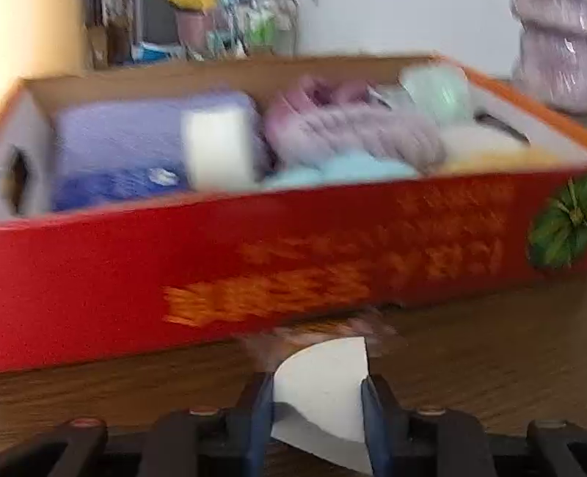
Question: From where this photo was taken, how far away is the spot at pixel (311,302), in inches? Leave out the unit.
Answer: 8.9

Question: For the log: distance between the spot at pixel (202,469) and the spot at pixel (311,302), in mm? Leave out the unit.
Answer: 136

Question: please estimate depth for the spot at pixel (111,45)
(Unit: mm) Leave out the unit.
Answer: 3426

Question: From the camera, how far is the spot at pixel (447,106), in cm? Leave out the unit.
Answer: 33.7

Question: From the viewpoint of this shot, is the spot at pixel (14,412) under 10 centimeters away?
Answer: No

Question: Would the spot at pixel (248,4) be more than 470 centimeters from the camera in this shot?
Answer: No

